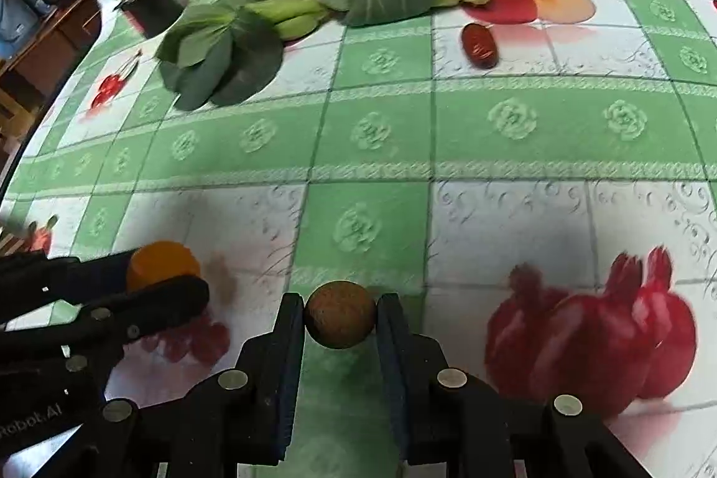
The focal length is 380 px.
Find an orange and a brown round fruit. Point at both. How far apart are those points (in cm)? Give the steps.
Orange: pixel (158, 262), depth ≈ 15.0 cm
Brown round fruit: pixel (341, 307), depth ≈ 11.4 cm
Offset across the image ≈ 7.7 cm
Depth offset = 15.0 - 11.4 = 3.6 cm
Distance = sqrt(offset across the image^2 + depth offset^2) = sqrt(7.7^2 + 3.6^2) = 8.5 cm
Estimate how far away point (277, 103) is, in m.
0.222
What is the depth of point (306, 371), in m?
0.143
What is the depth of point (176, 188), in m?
0.222
